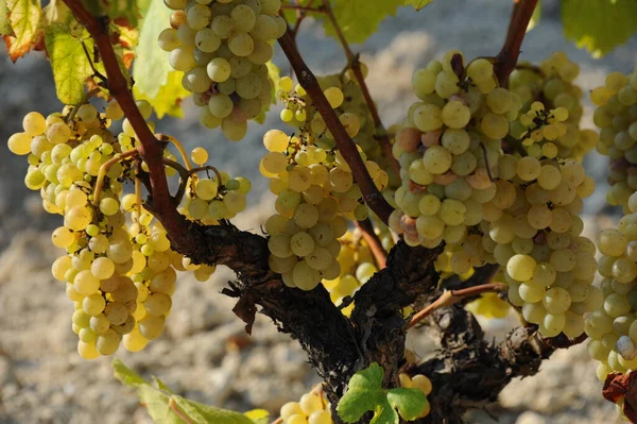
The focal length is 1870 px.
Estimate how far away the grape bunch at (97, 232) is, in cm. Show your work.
Edge pixels: (59, 112), (142, 349)
True size ≈ 15.3 cm
Size in the image = √((142 − 59)² + (349 − 112)²) = 251 px
Distance = focal length × true size ÷ size in the image = 1870 × 15.3 ÷ 251 = 114.0 cm
